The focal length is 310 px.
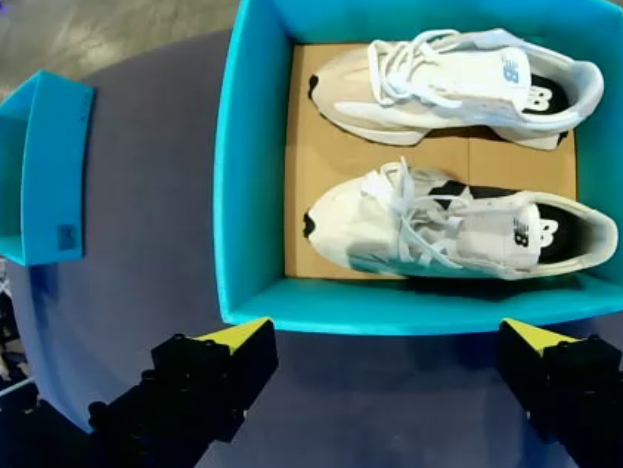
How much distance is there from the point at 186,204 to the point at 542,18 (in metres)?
0.469

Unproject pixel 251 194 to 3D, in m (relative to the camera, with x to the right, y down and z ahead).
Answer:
(-0.053, -0.034, 0.269)

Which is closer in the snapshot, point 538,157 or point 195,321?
point 538,157

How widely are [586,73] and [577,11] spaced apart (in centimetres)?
7.5

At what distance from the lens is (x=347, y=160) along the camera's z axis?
33.1cm

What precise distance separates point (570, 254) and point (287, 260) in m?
0.307

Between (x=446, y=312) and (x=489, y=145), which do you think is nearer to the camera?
(x=446, y=312)

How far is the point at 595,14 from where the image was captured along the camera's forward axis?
0.143m

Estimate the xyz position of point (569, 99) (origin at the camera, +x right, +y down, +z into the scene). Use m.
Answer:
(0.259, -0.140, 0.216)

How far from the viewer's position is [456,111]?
0.221 m

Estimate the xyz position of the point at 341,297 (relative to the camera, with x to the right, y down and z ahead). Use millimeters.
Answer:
(26, 57, 274)

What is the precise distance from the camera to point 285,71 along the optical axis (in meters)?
0.322

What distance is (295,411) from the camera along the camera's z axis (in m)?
0.383

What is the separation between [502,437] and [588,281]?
269mm

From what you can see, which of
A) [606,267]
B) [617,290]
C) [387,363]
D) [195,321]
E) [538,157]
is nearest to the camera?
[617,290]

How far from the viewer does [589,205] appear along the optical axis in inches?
9.55

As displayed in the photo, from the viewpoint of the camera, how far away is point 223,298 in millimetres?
229

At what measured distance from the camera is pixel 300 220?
34.9cm

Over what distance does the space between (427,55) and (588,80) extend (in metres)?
0.152

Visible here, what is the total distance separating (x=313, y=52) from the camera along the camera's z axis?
1.078ft

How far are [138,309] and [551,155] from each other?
0.618 metres

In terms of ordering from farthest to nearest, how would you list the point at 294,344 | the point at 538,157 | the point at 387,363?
1. the point at 294,344
2. the point at 387,363
3. the point at 538,157
